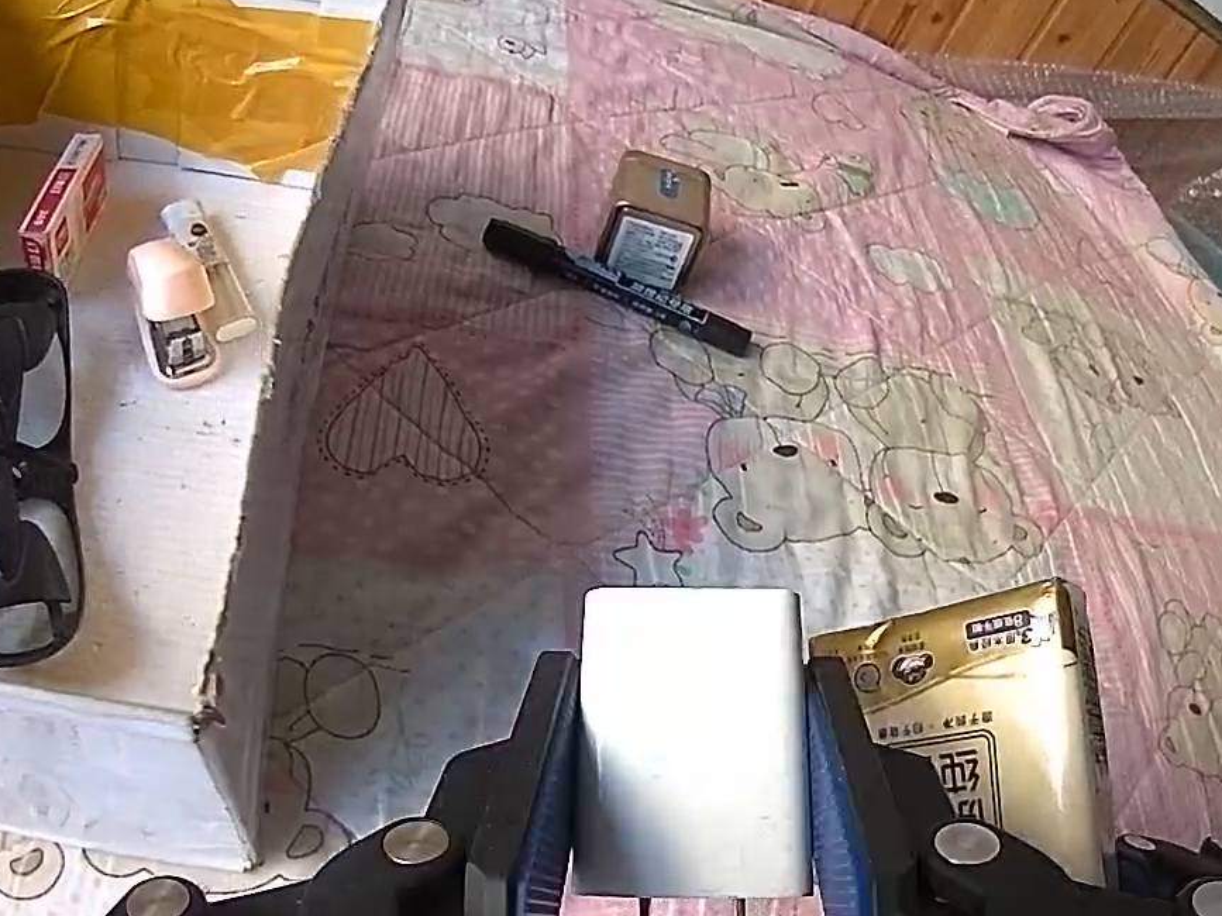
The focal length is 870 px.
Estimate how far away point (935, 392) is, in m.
0.46
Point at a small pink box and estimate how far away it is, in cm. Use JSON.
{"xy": [61, 202], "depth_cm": 26.1}
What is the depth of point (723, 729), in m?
0.11
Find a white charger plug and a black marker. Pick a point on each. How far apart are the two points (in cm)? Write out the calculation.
White charger plug: at (691, 770), depth ≈ 10.4 cm
Black marker: at (620, 288), depth ≈ 39.5 cm
Gap in the image plane ≈ 12.0 cm
Depth gap = 39.5 − 10.4 = 29.1 cm
Distance = √(gap in the image plane² + depth gap²) = √(12.0² + 29.1²) = 31.5 cm
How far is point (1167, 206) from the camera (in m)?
0.91
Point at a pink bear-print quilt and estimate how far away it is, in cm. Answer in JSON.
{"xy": [971, 374], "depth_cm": 48.4}
